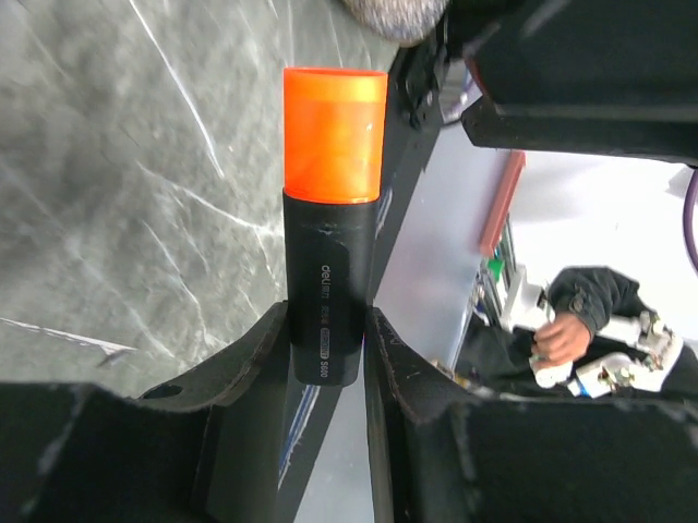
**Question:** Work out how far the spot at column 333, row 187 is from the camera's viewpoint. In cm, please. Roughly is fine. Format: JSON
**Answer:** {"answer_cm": 11}

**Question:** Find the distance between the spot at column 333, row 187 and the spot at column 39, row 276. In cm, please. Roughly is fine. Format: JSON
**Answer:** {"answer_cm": 13}

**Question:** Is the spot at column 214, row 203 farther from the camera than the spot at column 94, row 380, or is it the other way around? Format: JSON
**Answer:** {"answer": "spot at column 214, row 203"}

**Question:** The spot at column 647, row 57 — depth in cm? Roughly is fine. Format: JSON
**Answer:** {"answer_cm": 7}

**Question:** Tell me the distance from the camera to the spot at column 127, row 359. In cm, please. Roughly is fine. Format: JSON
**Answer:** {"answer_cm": 20}

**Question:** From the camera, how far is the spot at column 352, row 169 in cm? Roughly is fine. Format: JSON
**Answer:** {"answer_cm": 11}

